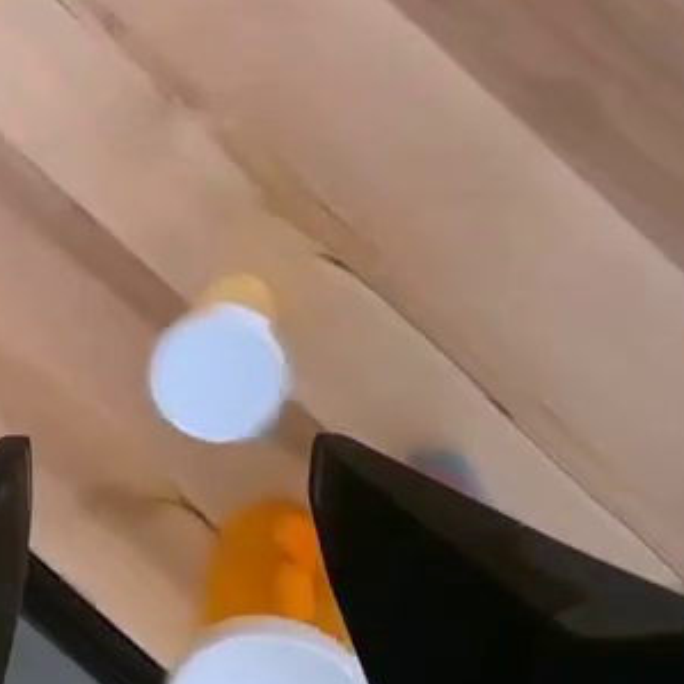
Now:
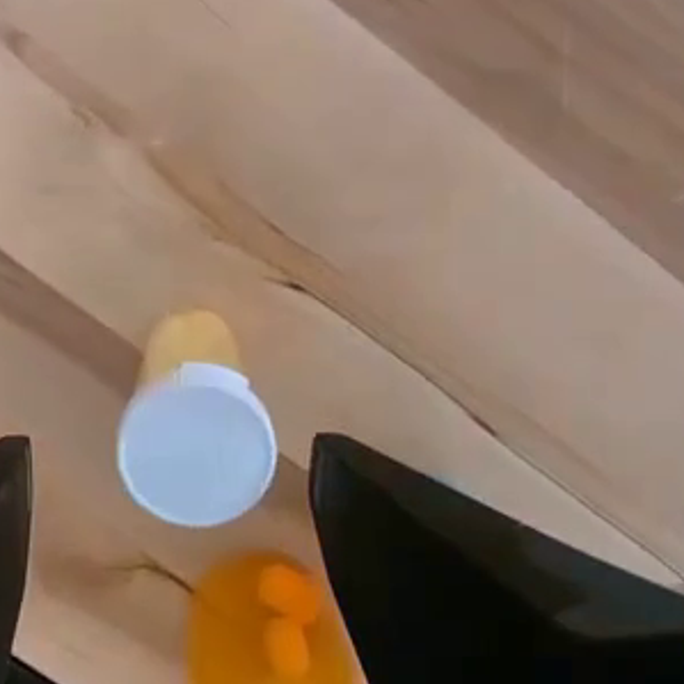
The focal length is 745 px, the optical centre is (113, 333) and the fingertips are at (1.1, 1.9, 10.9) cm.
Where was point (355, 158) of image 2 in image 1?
[405, 152]
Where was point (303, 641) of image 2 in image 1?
[310, 588]
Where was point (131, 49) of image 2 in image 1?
[214, 39]
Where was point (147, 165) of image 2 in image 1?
[217, 143]
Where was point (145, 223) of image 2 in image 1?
[209, 193]
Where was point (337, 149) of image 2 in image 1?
[389, 142]
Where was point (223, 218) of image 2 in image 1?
[279, 195]
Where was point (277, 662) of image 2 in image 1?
[285, 605]
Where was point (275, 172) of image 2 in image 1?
[330, 158]
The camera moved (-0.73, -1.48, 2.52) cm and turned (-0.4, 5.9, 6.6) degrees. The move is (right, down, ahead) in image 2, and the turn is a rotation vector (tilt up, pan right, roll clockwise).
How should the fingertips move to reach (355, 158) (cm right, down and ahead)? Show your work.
Same point in image 1: (405, 152)
Lens distortion: small
Corrected for the turn = (405, 152) rotated by (0.4, -5.9, -6.6) degrees = (298, 125)
Parallax in x = 298 - 355 = -57 px
Pixels from centre = 298 - 113 = 185 px
Depth = (focal length × move right - pixels from centre × move ahead) / parallax = (745 × (-0.73) - 185 × 2.52) / (-57) = (-543.85 - 466.2) / (-57) = -1010.05 / (-57) = 17.7 cm
Right of the camera = (x - centre x) × depth / focal length = (355 - 113) × 17.7 / 745 = 5.7 cm
Down from the camera = (y - centre y) × depth / focal length = (158 - 333) × 17.7 / 745 = -4.2 cm
Offset = (right, down, depth) - fingertips = (5.7, -4.2, 17.7) - (1.1, 1.9, 10.9) = (4.6, -6.1, 6.8) cm
Would closing now pinch that exact spot? no
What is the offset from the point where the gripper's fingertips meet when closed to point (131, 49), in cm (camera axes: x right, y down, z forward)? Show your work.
Same point in image 1: (214, 39)
Lens distortion: small
Corrected for the turn = (214, 39) rotated by (0.4, -5.9, -6.6) degrees = (102, 30)
Parallax in x = 102 - 131 = -29 px
Pixels from centre = 102 - 113 = -11 px
Depth = (focal length × move right - pixels from centre × move ahead) / parallax = (745 × (-0.73) - (-11) × 2.52) / (-29) = (-543.85 - (-27.72)) / (-29) = -516.13 / (-29) = 17.8 cm
Right of the camera = (x - centre x) × depth / focal length = (131 - 113) × 17.8 / 745 = 0.4 cm
Down from the camera = (y - centre y) × depth / focal length = (49 - 333) × 17.8 / 745 = -6.8 cm
Offset = (right, down, depth) - fingertips = (0.4, -6.8, 17.8) - (1.1, 1.9, 10.9) = (-0.7, -8.7, 6.9) cm
Would closing now pinch that exact spot? no
